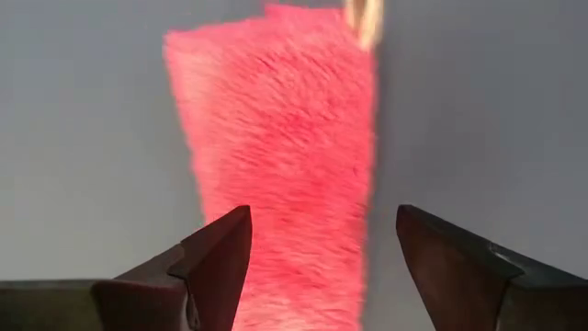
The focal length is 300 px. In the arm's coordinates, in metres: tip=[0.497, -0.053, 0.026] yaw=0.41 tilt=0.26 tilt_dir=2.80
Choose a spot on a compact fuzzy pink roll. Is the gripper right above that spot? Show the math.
Compact fuzzy pink roll: pixel (272, 73)
Where the gripper would land: (331, 197)
Gap right in the picture ≈ -0.026 m
Gap up in the picture ≈ 0.057 m
Picture right, in the arm's axes = (cos(yaw), sin(yaw)) = (cos(0.41), sin(0.41)) = (0.917, 0.399)
Picture up, in the arm's axes = (-sin(yaw), cos(yaw)) = (-0.399, 0.917)
Move = gap right × picture right + gap up × picture up = -0.026 × (0.917, 0.399) + 0.057 × (-0.399, 0.917) = (-0.047, 0.042) m
Target = tip + move = (0.497, -0.053) + (-0.047, 0.042) = (0.450, -0.011) m
Distance to move = √((-0.047)² + 0.042²) = 0.063 m
Lined up (within 0.02 m)? 0.063 ≥ 0.02, so no
